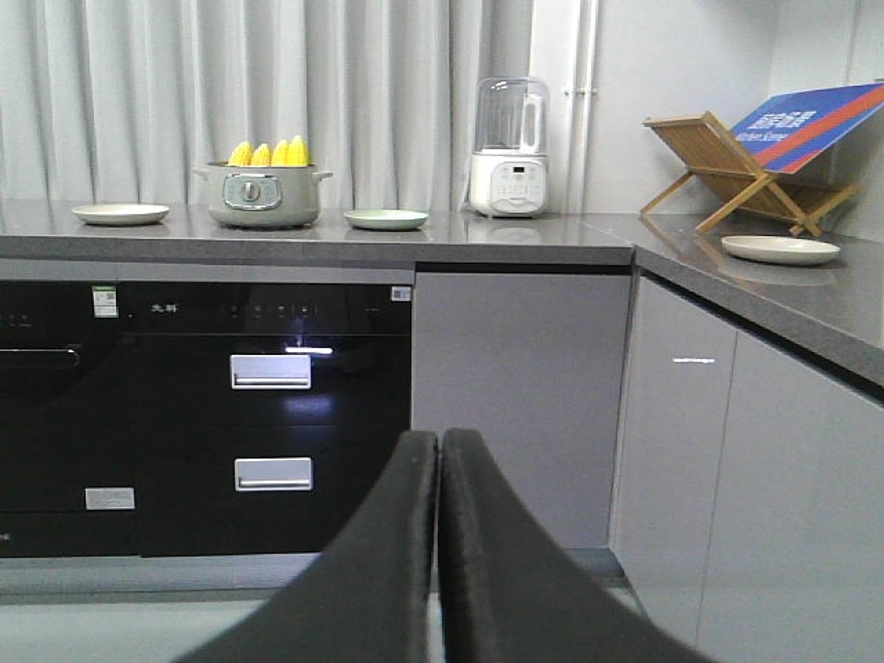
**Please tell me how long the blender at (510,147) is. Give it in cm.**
I'd say 37.3 cm.

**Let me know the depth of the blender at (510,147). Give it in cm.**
Depth: 189.5 cm.

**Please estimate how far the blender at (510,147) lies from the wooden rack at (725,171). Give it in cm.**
My estimate is 55.7 cm.

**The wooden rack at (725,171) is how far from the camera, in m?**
About 1.732 m from the camera.

